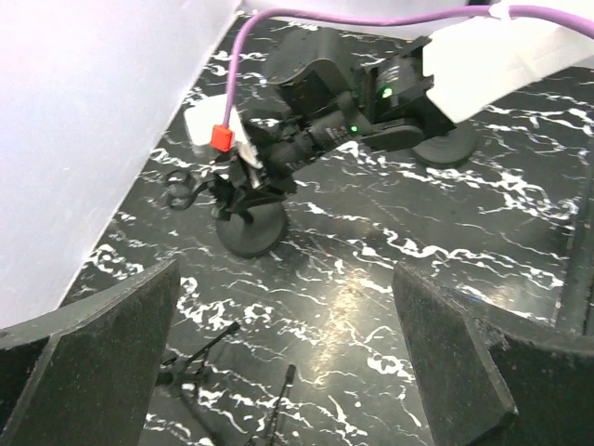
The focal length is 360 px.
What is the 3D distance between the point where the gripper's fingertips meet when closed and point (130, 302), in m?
0.063

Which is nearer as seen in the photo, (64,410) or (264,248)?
(64,410)

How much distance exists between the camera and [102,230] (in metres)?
0.654

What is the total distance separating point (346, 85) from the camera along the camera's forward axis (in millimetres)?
311

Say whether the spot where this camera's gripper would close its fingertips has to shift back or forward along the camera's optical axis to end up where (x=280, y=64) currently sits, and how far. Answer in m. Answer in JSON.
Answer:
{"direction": "forward", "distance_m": 0.163}

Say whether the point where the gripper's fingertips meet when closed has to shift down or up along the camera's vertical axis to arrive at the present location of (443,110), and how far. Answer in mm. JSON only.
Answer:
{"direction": "up", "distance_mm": 116}

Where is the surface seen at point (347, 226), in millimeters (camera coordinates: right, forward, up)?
(90, 570, 0)

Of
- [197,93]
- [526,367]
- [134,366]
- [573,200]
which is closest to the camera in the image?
[526,367]

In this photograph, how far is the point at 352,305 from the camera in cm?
52.4

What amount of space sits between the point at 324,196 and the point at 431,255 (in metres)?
0.188

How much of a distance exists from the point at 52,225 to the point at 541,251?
729 millimetres

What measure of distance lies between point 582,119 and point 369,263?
40.9 cm

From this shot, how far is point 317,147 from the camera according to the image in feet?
1.221

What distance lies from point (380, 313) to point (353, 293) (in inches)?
1.89

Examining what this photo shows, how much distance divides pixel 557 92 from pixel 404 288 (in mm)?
651

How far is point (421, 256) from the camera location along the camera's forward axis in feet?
1.743

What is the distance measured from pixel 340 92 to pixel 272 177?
0.115m

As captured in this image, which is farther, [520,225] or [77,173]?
[77,173]

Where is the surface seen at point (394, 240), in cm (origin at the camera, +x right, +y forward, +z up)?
(15.8, 54.9, -2.1)

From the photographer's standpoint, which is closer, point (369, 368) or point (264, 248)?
point (369, 368)

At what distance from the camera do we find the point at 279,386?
0.502 metres

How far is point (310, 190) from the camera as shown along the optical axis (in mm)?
607

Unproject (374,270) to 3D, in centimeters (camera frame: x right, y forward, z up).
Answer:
(12.4, 53.7, -6.6)

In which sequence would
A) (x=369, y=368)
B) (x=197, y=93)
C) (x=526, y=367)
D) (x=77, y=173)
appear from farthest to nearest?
1. (x=197, y=93)
2. (x=77, y=173)
3. (x=369, y=368)
4. (x=526, y=367)

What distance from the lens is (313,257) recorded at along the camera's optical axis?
56.2 centimetres

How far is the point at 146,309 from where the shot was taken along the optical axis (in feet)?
0.380

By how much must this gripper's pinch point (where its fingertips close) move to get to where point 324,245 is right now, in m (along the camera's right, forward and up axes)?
(0.055, 0.417, -0.012)
